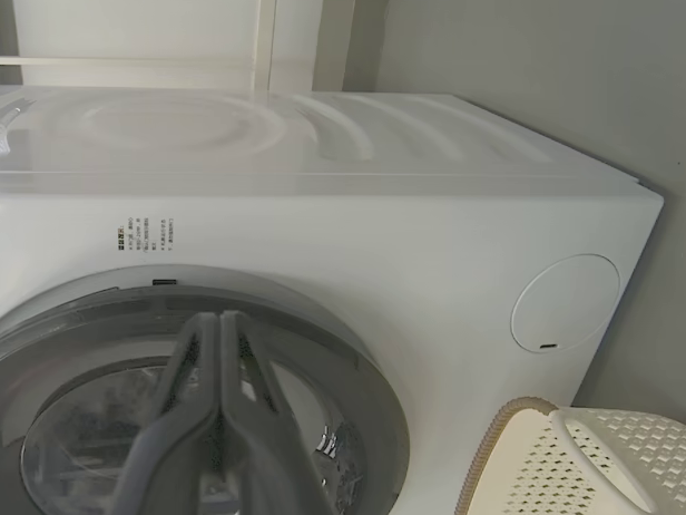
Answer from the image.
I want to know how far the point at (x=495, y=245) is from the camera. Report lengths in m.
0.455 m
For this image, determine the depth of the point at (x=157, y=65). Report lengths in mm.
965 mm
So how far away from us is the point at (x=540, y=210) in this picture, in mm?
450 mm
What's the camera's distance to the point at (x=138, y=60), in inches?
37.2 in
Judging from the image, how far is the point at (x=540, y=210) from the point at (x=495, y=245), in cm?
4.0 cm
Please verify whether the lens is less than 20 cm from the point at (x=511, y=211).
No
